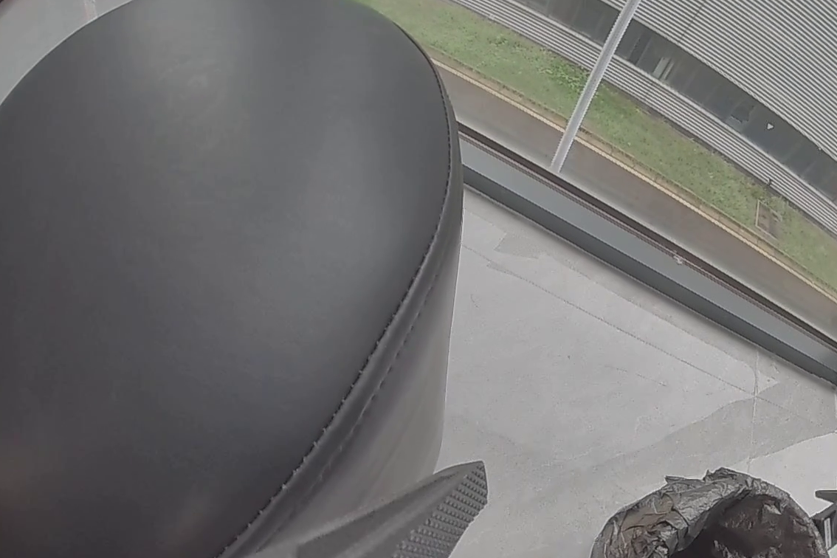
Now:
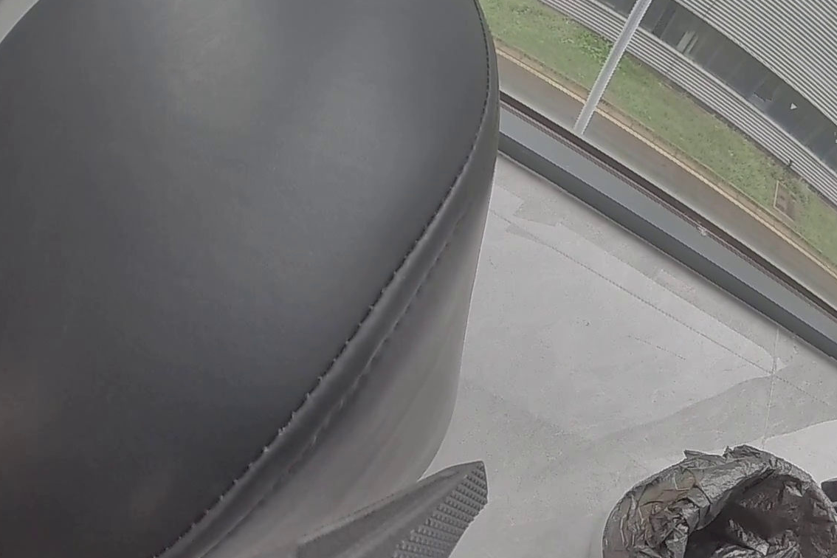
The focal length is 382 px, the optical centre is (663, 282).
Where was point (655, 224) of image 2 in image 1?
[631, 256]
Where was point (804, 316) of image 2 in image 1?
[782, 336]
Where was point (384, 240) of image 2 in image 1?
[367, 317]
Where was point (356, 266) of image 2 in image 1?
[347, 339]
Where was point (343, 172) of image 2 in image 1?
[331, 262]
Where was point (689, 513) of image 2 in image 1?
[667, 535]
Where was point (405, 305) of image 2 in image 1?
[388, 367]
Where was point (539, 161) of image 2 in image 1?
[516, 199]
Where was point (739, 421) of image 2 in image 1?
[723, 444]
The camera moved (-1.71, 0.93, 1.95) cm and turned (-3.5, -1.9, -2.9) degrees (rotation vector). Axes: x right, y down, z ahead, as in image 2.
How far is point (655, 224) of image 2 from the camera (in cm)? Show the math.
Match in image 1: (631, 256)
Lens distortion: small
Corrected for the turn = (631, 256) rotated by (3.5, 1.9, 2.9) degrees = (646, 231)
Shift in x = 646 − 655 = -9 px, too small to triangulate
Estimated depth ≈ 66.8 cm
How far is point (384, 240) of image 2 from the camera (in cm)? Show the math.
Match in image 1: (367, 317)
Lens distortion: too large to triangulate
Estimated depth ≈ 7.4 cm
